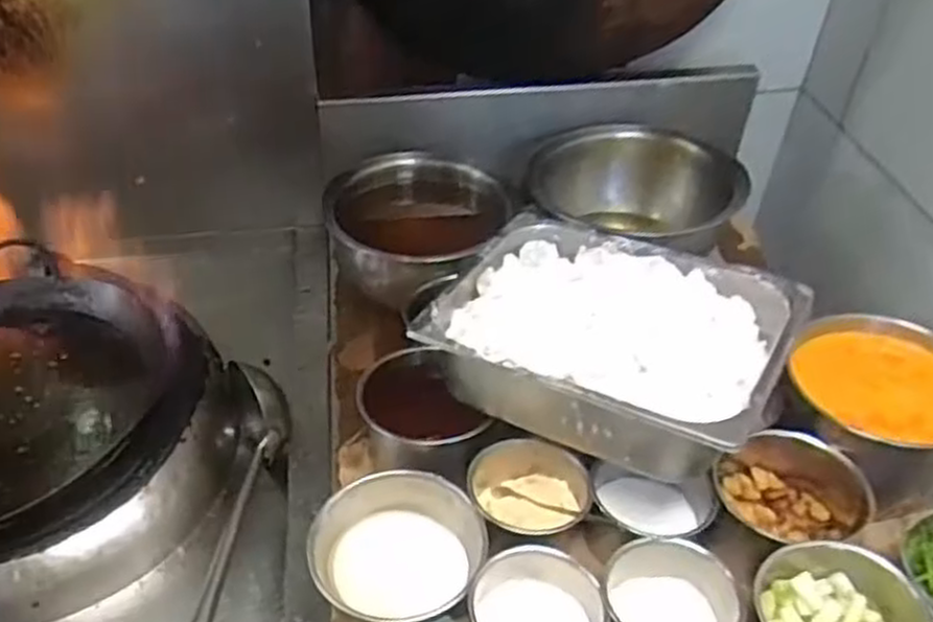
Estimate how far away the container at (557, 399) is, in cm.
81.7
